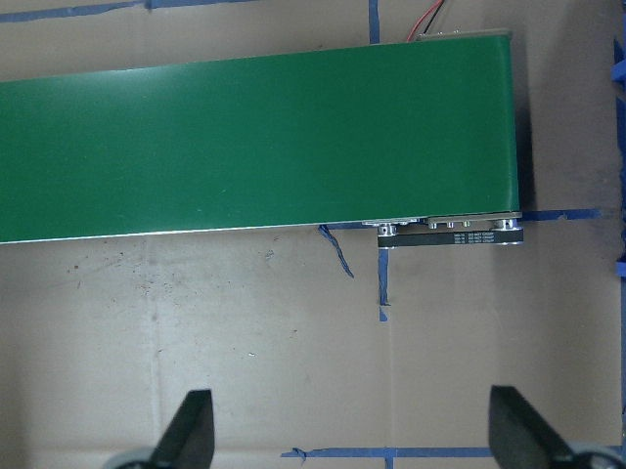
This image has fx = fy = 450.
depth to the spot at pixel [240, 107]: 399 millimetres
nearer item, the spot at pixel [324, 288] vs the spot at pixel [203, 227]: the spot at pixel [203, 227]
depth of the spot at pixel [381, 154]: 391 millimetres
